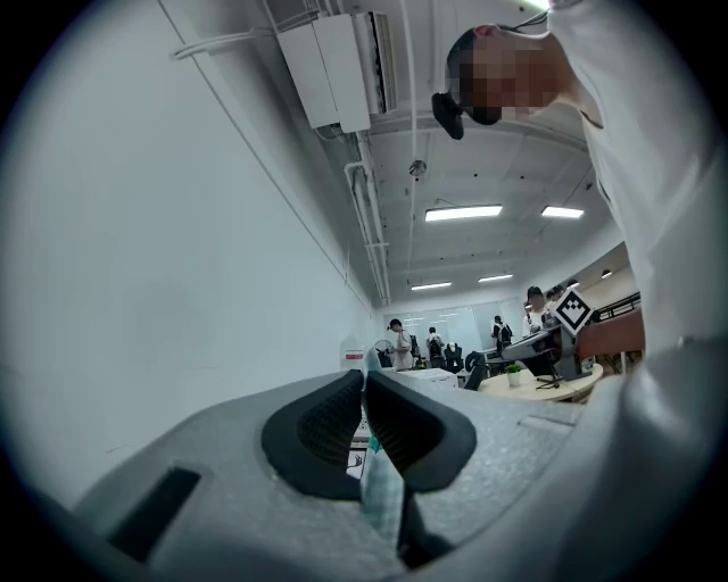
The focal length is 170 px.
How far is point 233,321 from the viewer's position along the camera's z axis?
60.7 cm

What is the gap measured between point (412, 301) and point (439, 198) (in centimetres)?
311.2

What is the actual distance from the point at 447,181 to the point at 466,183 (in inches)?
15.20

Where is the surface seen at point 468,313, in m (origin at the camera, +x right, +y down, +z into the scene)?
(3.143, 0.792, 4.628)

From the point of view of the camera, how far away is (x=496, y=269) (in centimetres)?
473.7

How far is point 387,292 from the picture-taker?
468.6 cm

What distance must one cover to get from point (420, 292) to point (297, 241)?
179.44 inches

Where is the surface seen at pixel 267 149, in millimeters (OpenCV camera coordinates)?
(-631, -914, 865)

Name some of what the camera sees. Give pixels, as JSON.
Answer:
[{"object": "pouch", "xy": [379, 496]}]

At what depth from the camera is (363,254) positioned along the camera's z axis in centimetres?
430.3

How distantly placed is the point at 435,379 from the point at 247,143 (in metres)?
1.488

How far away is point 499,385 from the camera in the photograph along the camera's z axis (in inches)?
40.47

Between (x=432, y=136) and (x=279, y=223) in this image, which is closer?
(x=279, y=223)

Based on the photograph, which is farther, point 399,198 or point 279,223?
point 399,198

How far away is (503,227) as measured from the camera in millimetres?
3479

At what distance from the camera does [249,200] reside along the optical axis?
0.740 m

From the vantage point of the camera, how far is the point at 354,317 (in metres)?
2.797

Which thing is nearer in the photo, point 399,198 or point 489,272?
point 399,198
